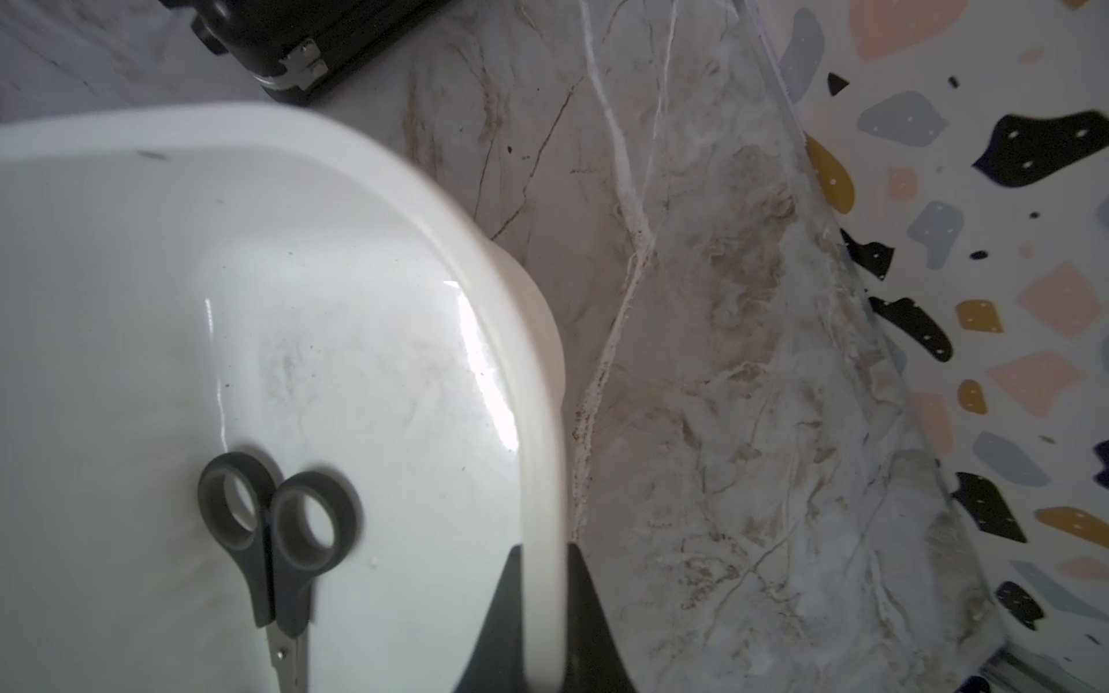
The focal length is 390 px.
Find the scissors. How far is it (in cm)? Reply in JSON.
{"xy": [279, 556], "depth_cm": 13.7}
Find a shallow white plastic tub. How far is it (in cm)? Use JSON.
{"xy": [256, 292], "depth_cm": 12.4}
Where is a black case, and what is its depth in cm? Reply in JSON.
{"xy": [298, 41], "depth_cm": 14.6}
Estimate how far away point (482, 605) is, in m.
0.132
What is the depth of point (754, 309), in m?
0.244
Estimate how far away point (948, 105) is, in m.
0.193
